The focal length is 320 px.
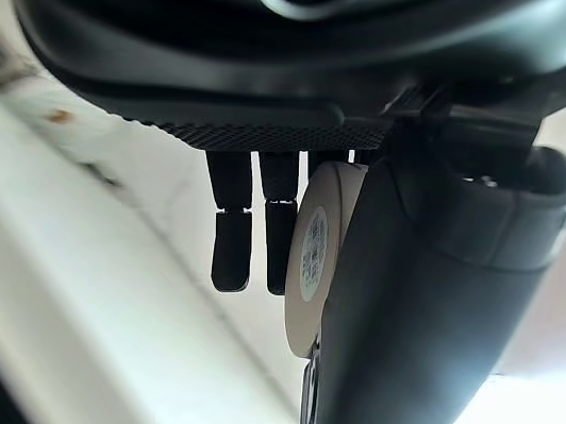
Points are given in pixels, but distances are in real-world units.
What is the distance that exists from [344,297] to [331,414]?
0.097 feet

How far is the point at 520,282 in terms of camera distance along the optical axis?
4.9cm

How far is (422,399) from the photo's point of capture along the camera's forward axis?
63mm

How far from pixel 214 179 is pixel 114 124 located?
1.390 ft

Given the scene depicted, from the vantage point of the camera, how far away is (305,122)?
0.207 feet

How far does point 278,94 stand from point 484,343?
5.7 cm

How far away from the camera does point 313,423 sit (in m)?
0.086

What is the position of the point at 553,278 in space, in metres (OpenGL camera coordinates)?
(0.097, -0.024, -0.109)

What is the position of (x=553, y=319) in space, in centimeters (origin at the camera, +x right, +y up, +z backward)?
(9.6, -3.8, -10.7)

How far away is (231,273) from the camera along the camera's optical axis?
15.9cm

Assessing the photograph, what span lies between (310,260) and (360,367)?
0.056 m

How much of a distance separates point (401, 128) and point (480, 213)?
0.021 m

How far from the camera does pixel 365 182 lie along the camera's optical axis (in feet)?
0.212

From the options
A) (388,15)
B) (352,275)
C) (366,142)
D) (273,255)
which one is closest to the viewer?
(388,15)

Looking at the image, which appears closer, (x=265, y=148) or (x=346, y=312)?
(x=346, y=312)

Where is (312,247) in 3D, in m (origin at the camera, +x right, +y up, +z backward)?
(0.011, -0.013, -0.120)

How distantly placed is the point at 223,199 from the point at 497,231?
127 mm

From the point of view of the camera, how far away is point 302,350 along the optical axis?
4.64 inches

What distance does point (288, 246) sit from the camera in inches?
6.04

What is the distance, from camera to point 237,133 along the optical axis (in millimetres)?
87

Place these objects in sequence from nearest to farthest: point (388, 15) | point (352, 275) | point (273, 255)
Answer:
point (388, 15), point (352, 275), point (273, 255)

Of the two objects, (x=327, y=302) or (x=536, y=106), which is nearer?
(x=536, y=106)

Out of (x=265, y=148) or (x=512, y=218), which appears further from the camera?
(x=265, y=148)
